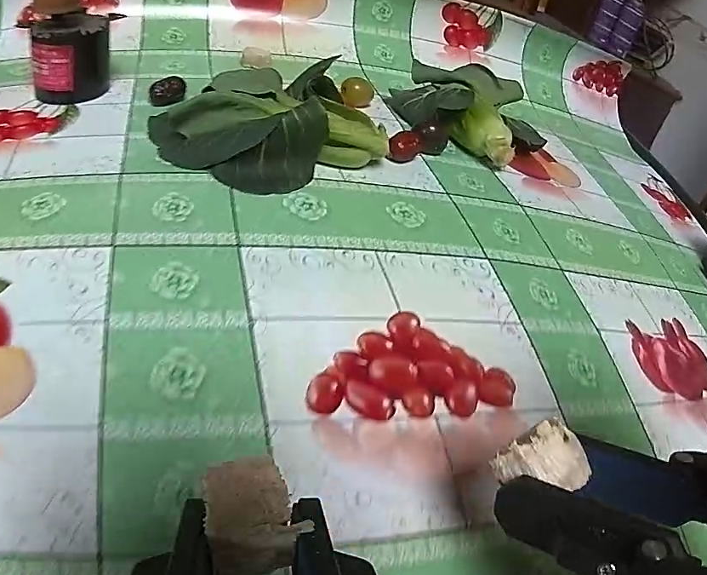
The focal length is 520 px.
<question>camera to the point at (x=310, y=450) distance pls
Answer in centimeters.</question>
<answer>17.7</answer>
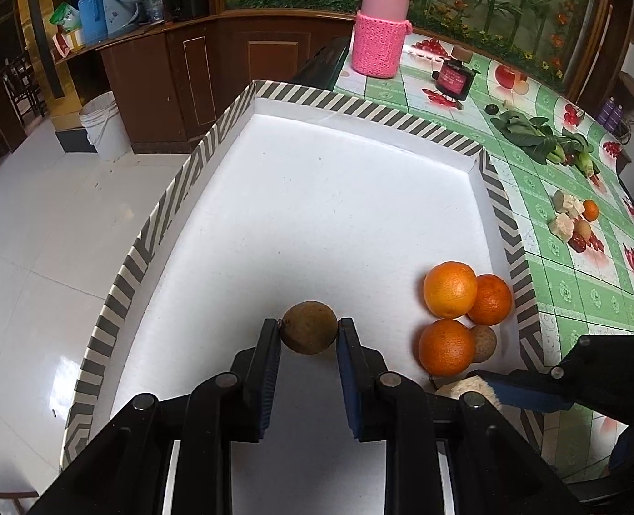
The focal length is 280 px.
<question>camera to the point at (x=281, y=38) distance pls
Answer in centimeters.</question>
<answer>94.3</answer>
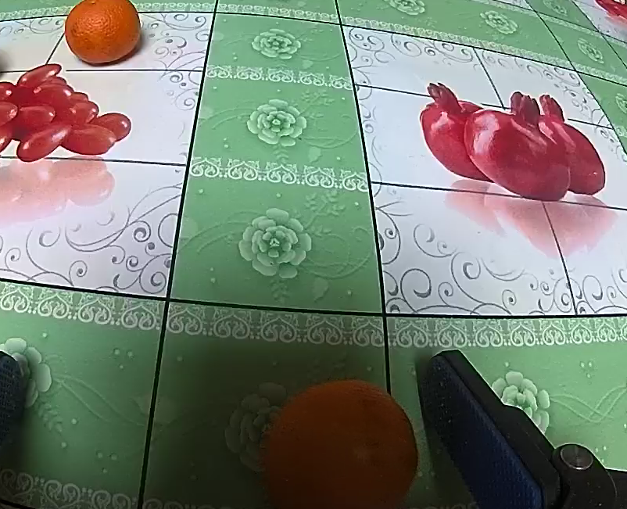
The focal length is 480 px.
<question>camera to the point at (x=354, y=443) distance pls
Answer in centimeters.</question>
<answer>8.7</answer>
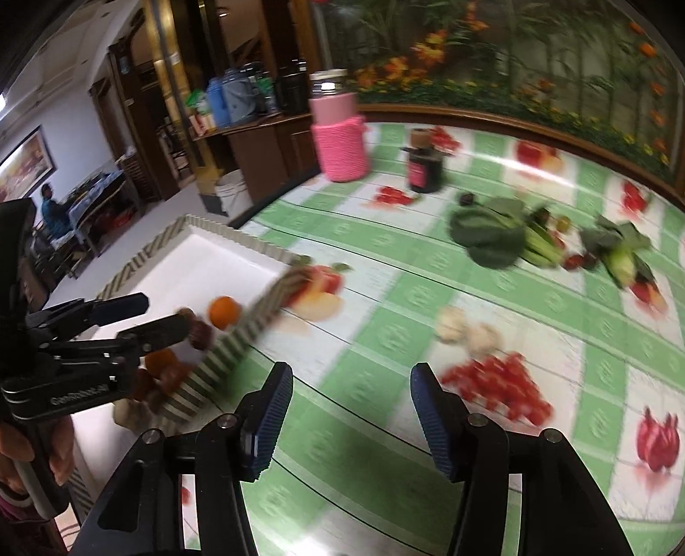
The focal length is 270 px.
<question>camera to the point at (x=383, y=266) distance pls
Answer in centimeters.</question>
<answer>27.2</answer>
